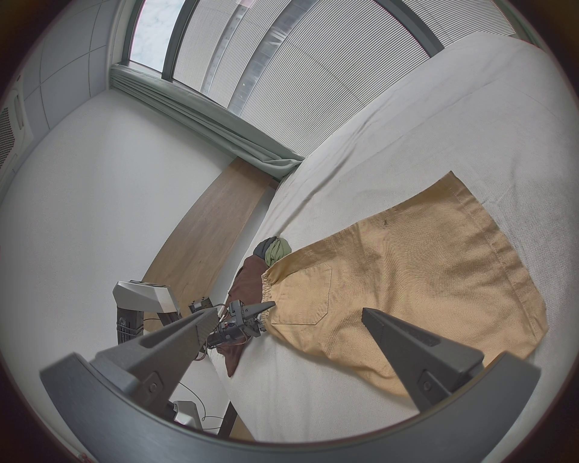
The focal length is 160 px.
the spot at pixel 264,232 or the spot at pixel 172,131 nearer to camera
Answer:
spot at pixel 264,232
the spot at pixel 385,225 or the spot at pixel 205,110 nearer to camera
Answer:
spot at pixel 385,225
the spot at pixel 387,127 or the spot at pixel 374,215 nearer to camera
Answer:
spot at pixel 374,215
